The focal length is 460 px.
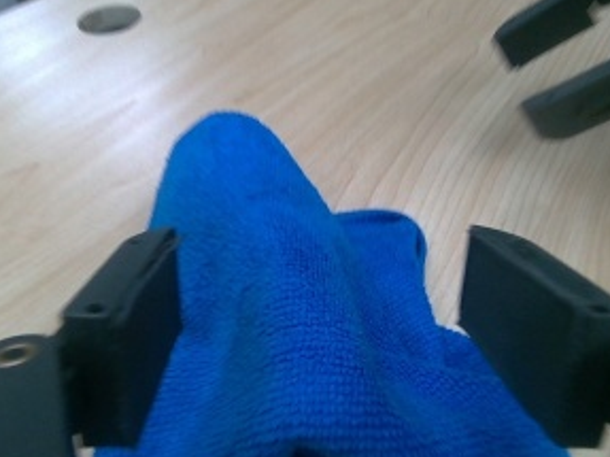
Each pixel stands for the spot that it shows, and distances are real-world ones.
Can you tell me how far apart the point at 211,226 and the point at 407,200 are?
11.8 cm

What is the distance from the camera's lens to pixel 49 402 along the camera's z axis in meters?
0.05

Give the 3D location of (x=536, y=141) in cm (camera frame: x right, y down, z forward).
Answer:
(12.8, -4.8, 26.5)

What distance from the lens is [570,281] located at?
0.08 meters

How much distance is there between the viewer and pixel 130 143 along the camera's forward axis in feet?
0.84

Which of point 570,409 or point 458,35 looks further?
point 458,35

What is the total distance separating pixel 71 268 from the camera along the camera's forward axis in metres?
0.20

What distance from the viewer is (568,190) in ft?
0.79

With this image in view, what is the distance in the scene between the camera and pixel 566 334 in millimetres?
72

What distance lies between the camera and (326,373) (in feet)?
0.32

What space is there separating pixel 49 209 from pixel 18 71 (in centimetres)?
14.7

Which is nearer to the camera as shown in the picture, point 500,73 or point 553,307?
point 553,307

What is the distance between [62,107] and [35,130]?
0.03 m

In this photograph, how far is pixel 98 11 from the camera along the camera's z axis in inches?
14.33

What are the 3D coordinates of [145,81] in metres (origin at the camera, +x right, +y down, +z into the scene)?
(-0.105, -0.097, 0.297)

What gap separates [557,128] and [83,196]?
0.726 ft

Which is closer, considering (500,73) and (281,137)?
(281,137)
